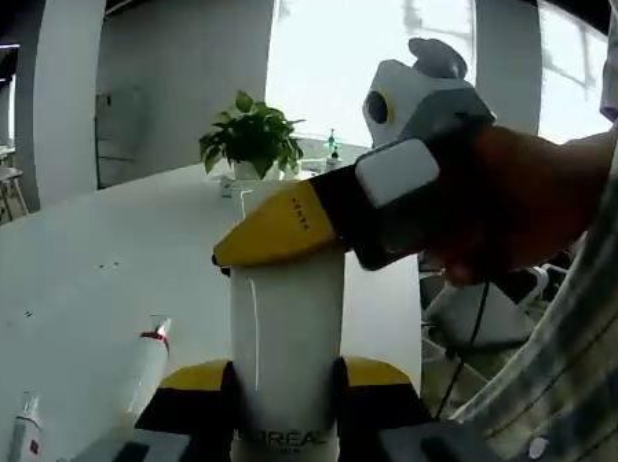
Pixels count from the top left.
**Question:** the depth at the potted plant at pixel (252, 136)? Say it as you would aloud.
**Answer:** ninety-four centimetres

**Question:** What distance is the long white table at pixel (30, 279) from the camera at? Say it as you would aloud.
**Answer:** thirty-eight centimetres

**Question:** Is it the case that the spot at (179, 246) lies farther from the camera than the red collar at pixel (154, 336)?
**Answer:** yes

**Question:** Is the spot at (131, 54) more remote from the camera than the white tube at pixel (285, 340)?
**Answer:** yes

